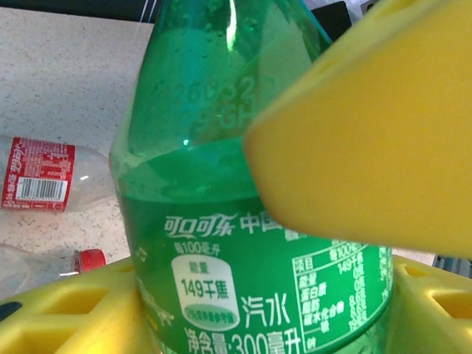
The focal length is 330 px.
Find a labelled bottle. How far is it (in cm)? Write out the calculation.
Pixel: (45, 175)
Opposite edges: (55, 211), (58, 142)
Size in the image = sqrt((58 - 55)^2 + (211 - 142)^2) = 69 px
True size ≈ 5.9 cm
Depth = focal length * true size / size in the image = 330 * 5.9 / 69 = 28.2 cm
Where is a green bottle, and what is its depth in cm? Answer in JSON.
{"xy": [234, 283], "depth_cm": 5.4}
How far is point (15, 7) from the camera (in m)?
0.47
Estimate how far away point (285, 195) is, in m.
0.04
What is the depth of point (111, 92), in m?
0.45
